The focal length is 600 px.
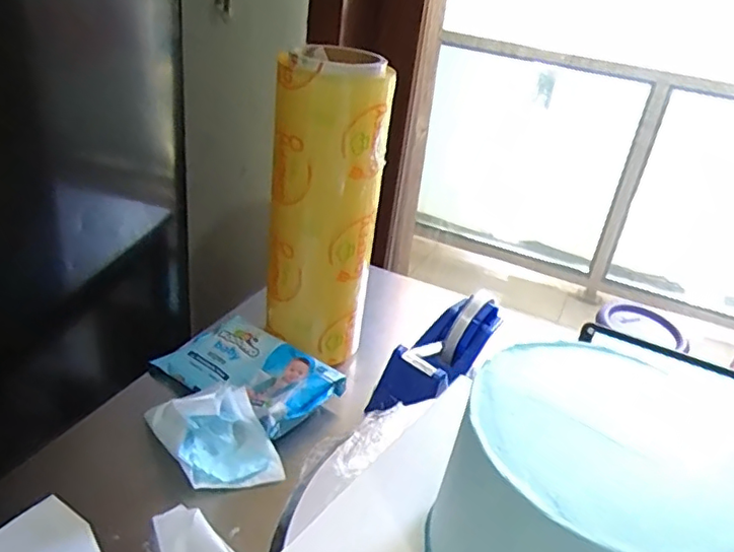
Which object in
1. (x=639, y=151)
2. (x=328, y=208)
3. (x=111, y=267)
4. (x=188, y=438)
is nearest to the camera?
(x=188, y=438)

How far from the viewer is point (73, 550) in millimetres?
427

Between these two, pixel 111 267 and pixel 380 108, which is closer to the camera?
pixel 380 108

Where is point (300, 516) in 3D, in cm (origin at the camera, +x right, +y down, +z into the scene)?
(-3.6, 13.2, 32.9)

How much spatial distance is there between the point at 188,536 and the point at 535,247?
2.298m

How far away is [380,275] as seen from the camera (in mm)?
857

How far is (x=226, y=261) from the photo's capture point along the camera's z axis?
1.035 meters

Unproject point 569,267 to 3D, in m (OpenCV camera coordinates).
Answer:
(0.820, -0.035, 2.438)

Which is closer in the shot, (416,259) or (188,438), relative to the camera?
(188,438)

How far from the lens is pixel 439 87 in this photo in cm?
224.8

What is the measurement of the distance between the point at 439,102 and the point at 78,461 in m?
2.037

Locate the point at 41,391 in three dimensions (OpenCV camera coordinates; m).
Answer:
(-0.455, 0.161, 0.839)

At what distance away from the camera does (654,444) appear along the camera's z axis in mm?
275

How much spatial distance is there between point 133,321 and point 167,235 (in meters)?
0.137

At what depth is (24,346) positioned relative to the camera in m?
0.754

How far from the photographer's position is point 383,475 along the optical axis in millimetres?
351

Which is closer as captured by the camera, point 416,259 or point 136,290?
point 136,290

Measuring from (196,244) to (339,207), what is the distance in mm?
471

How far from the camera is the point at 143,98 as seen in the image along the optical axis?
1367mm

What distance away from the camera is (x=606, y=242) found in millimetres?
2335

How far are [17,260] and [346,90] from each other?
391 mm

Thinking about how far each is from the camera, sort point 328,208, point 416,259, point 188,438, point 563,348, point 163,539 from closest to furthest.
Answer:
point 563,348
point 163,539
point 188,438
point 328,208
point 416,259

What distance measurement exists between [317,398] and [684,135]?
2123mm
